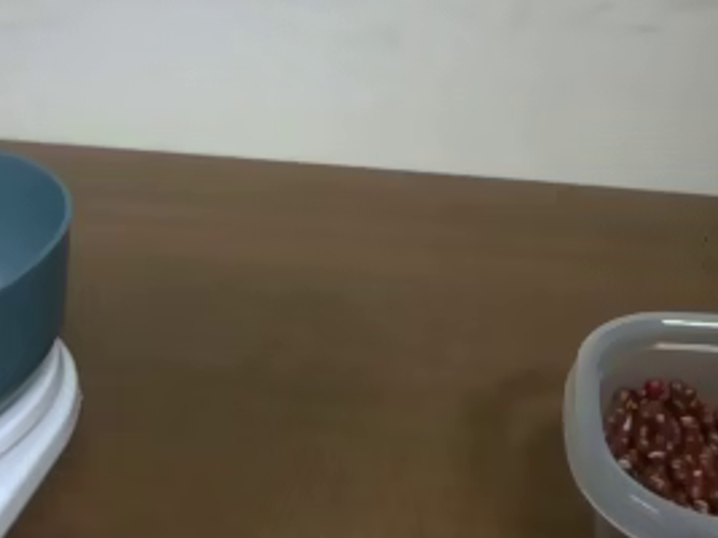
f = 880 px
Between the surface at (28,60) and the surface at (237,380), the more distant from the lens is the surface at (28,60).
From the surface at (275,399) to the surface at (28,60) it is 0.38 m.
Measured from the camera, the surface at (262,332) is 0.45 m away.
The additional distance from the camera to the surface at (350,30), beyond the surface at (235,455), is 0.22 m.
